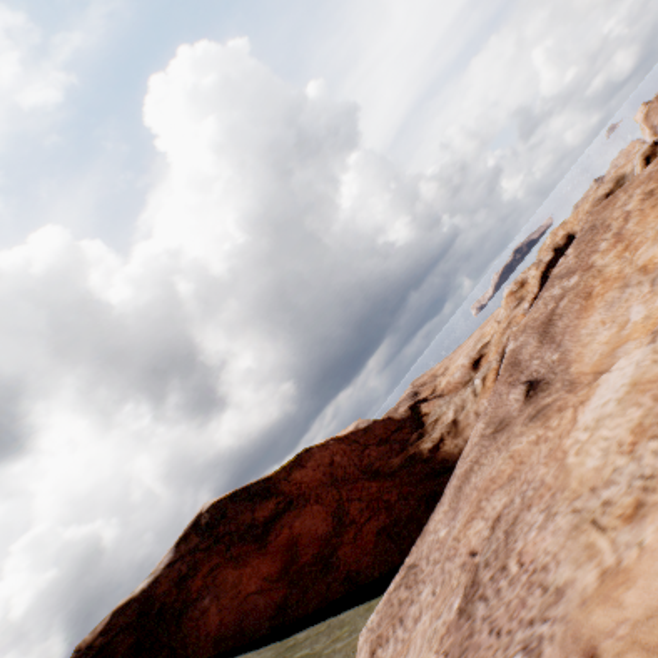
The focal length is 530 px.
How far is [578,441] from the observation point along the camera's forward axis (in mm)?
8443

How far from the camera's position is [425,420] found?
37.5 metres

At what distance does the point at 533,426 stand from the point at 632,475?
613 cm

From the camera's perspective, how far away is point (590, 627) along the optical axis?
16.3 feet

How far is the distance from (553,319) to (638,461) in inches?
495

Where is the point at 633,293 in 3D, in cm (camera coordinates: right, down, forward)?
(904, -106, 1490)

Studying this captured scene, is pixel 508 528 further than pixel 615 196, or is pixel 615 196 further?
pixel 615 196

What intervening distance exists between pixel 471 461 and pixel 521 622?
29.3 feet

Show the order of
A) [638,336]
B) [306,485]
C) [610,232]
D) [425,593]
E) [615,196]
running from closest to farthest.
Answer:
[425,593], [638,336], [610,232], [615,196], [306,485]

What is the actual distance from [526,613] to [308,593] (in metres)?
20.5

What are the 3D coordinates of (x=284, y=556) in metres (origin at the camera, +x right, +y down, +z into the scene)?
(-1.93, 10.74, 25.84)

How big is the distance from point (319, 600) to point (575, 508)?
787 inches

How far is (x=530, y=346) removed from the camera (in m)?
18.2

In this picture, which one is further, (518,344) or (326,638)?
(518,344)

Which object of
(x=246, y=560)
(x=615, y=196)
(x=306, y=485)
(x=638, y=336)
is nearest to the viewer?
(x=638, y=336)

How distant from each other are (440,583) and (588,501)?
13.2ft

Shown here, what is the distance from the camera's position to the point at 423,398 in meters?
41.5

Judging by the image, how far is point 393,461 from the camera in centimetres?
3178

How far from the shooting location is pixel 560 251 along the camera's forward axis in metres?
39.4

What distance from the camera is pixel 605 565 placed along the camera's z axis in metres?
5.58

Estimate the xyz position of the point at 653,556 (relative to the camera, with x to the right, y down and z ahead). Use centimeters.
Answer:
(322, 225, 501)

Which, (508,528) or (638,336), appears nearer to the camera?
(508,528)

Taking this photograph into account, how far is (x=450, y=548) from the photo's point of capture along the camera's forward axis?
10.7m
